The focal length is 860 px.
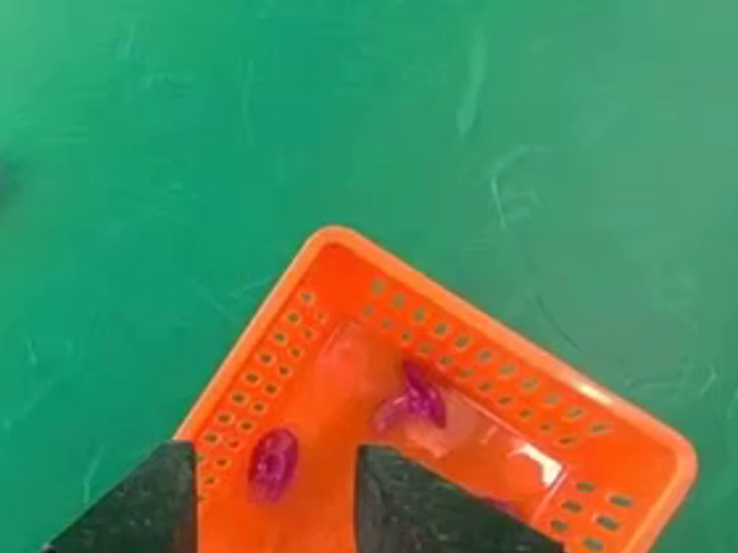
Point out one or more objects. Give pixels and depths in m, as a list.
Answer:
- orange tray (470, 420): 0.279 m

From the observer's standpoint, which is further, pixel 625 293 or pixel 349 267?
pixel 625 293

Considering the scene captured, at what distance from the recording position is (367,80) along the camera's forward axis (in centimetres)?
30.2

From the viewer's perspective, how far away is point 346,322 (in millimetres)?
280

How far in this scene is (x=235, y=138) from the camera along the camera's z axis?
0.298m

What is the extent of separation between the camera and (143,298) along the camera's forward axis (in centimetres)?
28.8

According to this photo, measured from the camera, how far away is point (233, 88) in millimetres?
301

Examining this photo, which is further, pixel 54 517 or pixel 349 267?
pixel 54 517

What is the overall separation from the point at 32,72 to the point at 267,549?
0.190 metres

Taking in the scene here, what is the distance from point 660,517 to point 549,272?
93 mm

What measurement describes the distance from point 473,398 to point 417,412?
18mm

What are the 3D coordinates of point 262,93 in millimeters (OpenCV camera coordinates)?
(-38, -64, 301)

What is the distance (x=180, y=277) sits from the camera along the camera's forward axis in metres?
0.290

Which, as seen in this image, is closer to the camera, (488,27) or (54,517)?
(54,517)

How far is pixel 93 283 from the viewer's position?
11.38 inches

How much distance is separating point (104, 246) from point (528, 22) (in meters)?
0.162

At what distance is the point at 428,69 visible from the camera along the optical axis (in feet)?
0.992

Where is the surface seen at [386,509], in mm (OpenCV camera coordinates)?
(2, 25, 90)
